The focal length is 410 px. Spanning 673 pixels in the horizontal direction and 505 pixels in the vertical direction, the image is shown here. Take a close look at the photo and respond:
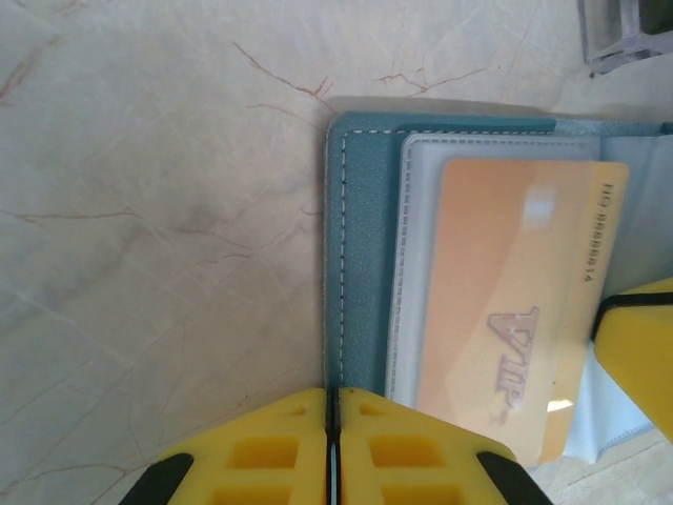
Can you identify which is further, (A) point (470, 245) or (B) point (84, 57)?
(A) point (470, 245)

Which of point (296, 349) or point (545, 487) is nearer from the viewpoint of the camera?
point (296, 349)

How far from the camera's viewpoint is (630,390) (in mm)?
98

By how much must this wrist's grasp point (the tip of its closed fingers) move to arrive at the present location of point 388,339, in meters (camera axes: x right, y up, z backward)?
(0.012, 0.017, 0.003)

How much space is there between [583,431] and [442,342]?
6.8 cm

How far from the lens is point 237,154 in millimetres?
73

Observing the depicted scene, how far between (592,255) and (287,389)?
81 mm

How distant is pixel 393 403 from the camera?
0.261 ft

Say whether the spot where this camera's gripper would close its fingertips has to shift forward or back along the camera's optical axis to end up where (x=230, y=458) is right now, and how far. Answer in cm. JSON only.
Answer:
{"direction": "back", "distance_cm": 2.9}

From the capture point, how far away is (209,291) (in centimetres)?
7.7

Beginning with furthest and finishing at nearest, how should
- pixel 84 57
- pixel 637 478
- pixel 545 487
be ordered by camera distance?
pixel 637 478, pixel 545 487, pixel 84 57

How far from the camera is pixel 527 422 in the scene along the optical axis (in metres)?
0.110

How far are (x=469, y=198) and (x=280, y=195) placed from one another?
0.039m

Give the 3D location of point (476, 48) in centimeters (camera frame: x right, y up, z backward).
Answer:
(3.1, 4.4, -8.8)

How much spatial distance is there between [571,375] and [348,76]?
3.84 inches

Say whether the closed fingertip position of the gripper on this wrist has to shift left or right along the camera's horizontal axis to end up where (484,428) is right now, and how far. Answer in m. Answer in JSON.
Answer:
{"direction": "right", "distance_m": 0.038}

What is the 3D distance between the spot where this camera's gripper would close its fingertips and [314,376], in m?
0.009

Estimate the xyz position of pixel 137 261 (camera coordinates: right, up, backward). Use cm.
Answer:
(-3.3, -0.1, -7.1)

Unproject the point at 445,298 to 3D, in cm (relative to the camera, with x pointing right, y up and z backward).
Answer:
(2.5, -1.0, -9.1)

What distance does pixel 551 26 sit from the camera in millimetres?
95

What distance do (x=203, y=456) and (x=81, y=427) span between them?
0.028 metres

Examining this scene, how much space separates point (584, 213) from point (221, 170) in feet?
0.273

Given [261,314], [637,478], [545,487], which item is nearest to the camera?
[261,314]

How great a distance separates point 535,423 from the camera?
11.2 cm

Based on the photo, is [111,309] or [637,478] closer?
[111,309]

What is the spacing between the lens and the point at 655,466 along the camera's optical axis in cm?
17.4

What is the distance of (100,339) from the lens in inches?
2.80
